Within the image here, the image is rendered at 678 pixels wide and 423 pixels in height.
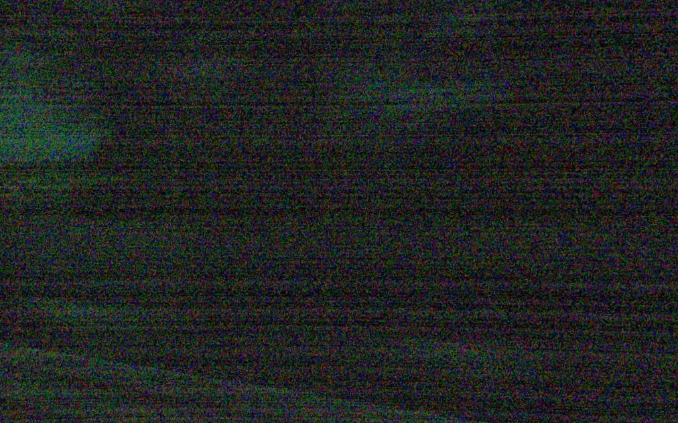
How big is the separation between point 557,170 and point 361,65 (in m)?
1.52

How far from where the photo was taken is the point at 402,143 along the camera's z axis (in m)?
5.43

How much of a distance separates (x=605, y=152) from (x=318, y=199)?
6.46 feet

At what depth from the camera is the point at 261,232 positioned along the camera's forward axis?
16.5 feet

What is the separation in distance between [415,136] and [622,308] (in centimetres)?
192

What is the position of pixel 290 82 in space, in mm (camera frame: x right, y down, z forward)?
(-373, -937, 4963)

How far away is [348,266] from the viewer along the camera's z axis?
512 cm

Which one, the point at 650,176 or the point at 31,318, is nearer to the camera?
the point at 650,176

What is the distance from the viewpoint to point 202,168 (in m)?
5.33

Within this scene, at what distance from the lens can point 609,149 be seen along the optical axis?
4442mm

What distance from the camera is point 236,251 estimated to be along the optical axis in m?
5.07

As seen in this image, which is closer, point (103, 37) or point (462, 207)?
point (462, 207)

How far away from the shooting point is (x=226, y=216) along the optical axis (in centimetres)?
557

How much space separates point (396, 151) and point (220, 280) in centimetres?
178

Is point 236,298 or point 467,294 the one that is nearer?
point 467,294

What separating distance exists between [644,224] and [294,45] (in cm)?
259

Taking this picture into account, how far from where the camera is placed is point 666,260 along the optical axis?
13.6ft

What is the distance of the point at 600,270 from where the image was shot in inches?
169

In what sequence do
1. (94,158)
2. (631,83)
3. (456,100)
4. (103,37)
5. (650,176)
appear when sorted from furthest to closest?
1. (94,158)
2. (103,37)
3. (456,100)
4. (631,83)
5. (650,176)

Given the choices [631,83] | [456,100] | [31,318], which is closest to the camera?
[631,83]

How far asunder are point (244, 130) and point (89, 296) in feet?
36.7

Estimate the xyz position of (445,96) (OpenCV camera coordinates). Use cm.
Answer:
(66, -72, 439)

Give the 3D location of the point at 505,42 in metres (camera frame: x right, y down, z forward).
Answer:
(1.04, -1.05, 4.48)
